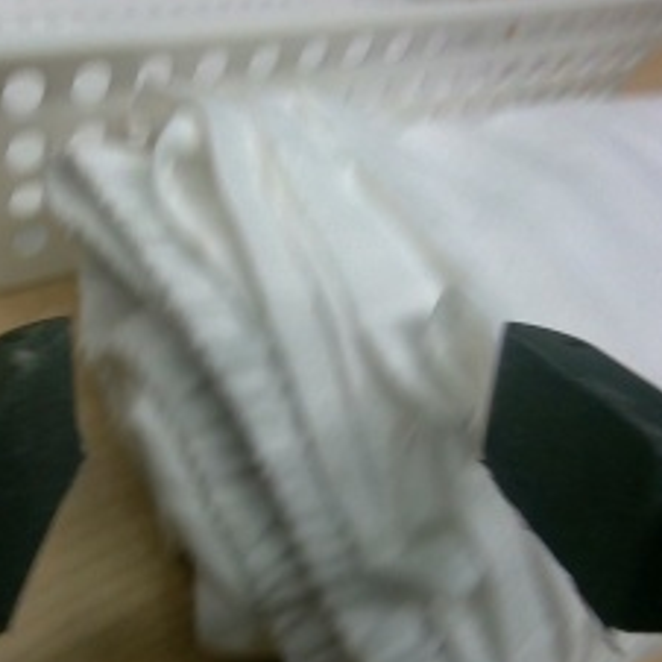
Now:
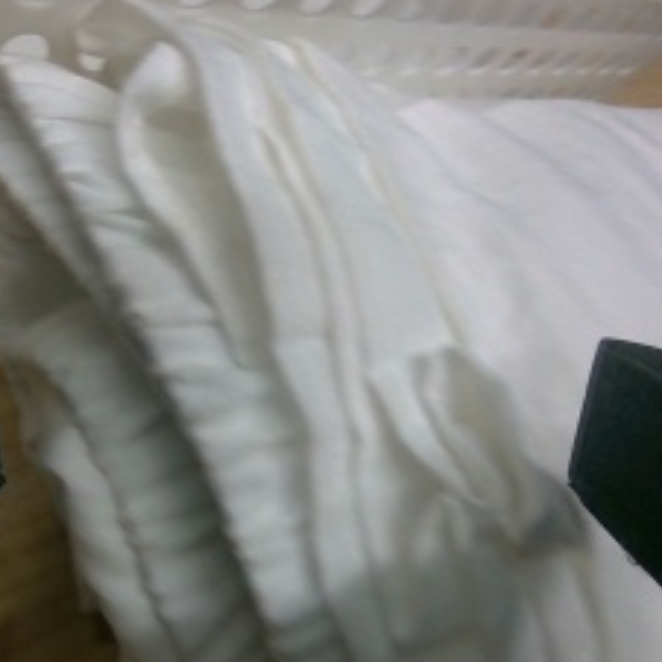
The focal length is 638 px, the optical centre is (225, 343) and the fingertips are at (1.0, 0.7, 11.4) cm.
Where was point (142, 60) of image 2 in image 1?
[165, 128]
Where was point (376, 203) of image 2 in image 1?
[355, 208]
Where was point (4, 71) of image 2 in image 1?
[75, 154]
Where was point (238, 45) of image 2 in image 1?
[242, 104]
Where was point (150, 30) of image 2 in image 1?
[173, 106]
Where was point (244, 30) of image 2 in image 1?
[249, 92]
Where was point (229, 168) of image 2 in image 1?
[228, 197]
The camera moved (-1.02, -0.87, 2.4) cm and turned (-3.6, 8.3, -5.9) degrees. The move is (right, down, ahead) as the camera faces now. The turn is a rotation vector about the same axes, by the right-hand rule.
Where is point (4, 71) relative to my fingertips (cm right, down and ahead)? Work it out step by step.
Match in image 1: (75, 154)
Lens distortion: small, but the shift is too small to rely on once the turn is undone
Depth ≈ 8.4 cm
Right of the camera = (x − centre x) × depth ÷ focal length = (4 − 225) × 8.4 ÷ 638 = -2.9 cm
Down from the camera = (y − centre y) × depth ÷ focal length = (71 − 343) × 8.4 ÷ 638 = -3.6 cm
From the fingertips = (right, down, depth) − fingertips = (-2.9, -3.6, 8.4) − (1.0, 0.7, 11.4) = (-3.9, -4.3, -3.0) cm
Between the fingers? no
